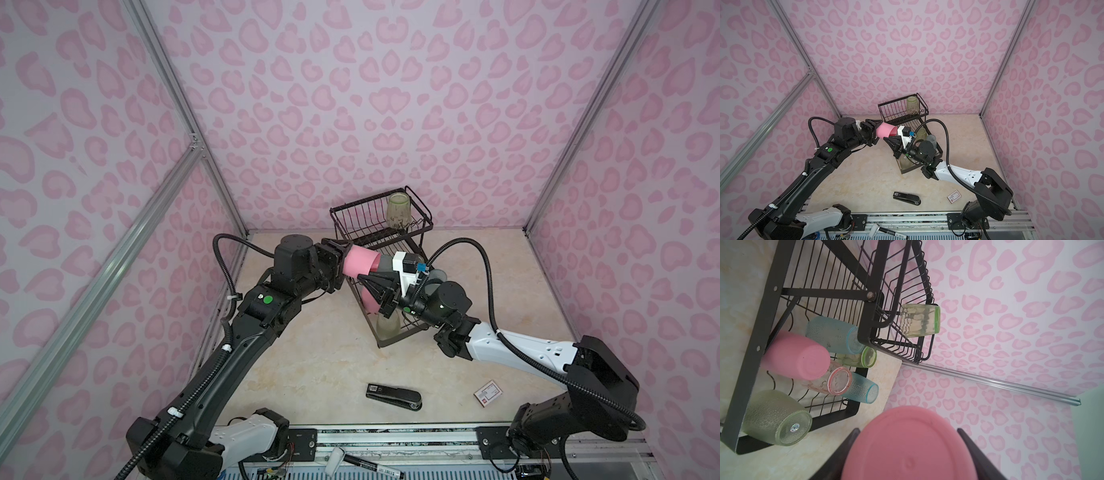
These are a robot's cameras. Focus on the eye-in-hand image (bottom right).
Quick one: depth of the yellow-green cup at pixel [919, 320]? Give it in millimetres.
Roughly 325 millimetres.
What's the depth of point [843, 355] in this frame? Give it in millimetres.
Roughly 386 millimetres.
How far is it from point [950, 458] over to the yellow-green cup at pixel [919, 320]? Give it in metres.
Roughly 0.293 metres.
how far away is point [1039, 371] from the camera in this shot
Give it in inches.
Roughly 24.6 inches.
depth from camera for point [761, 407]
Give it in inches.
Roughly 8.7 inches.
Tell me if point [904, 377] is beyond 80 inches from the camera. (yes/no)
No.
